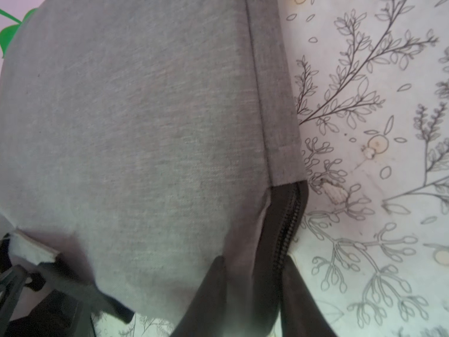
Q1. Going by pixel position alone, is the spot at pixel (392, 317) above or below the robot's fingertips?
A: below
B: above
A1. A: below

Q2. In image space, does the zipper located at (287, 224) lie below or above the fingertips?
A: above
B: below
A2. A: above

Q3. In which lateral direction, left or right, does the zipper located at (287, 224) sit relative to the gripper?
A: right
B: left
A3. A: right

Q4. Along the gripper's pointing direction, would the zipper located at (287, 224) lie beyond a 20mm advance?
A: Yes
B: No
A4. B: No

